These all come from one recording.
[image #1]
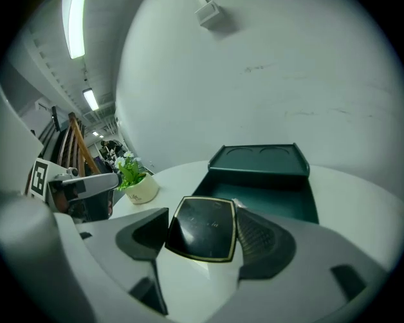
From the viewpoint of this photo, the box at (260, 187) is 22.5 cm away.
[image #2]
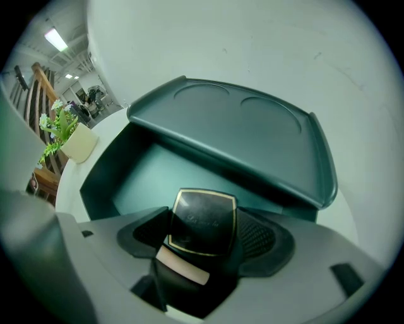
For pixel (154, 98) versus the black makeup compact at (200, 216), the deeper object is pixel (154, 98).
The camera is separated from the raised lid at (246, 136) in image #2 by 7.8 cm.
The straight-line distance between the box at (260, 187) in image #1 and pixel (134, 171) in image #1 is 39.2 cm.
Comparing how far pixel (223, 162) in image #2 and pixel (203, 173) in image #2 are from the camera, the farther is pixel (203, 173) in image #2.
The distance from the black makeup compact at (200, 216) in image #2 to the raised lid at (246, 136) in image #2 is 9.3 cm.
